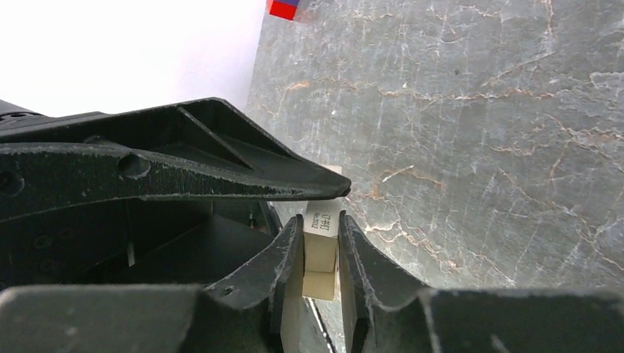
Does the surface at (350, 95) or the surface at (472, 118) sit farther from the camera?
The surface at (350, 95), by depth.
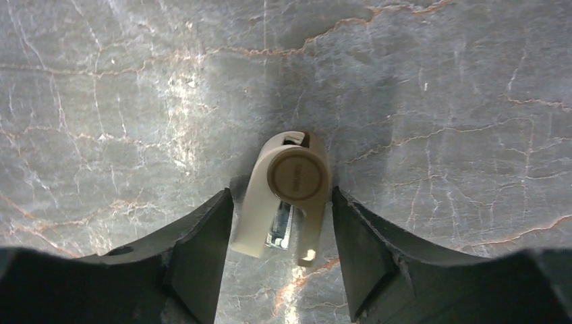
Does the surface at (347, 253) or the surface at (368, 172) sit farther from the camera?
The surface at (368, 172), by depth.
